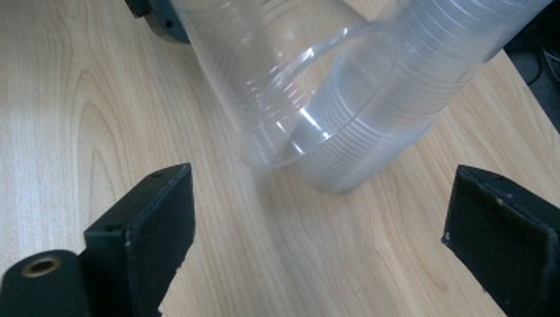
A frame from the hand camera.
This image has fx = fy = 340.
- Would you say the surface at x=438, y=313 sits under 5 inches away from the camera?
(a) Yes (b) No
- b
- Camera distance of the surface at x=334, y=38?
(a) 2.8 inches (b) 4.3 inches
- b
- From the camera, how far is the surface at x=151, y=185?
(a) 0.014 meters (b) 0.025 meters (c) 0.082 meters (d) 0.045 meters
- c
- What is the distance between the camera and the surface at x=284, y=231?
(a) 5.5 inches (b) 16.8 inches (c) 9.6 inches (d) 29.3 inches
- c
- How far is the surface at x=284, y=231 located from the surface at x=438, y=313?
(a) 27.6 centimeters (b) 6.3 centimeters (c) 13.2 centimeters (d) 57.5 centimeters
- c
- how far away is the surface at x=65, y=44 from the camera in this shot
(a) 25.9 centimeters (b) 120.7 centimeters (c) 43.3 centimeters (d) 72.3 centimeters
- a
